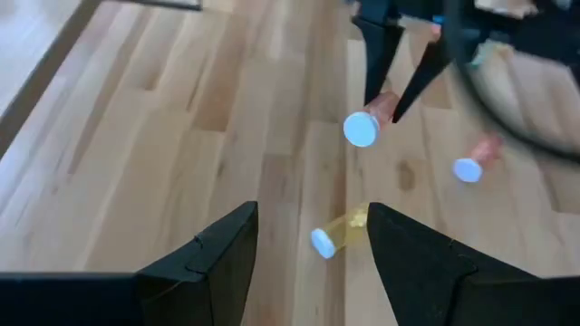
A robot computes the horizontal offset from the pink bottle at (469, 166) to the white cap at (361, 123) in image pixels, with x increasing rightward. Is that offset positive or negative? Negative.
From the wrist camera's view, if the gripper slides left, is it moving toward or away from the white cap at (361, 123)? Away from.
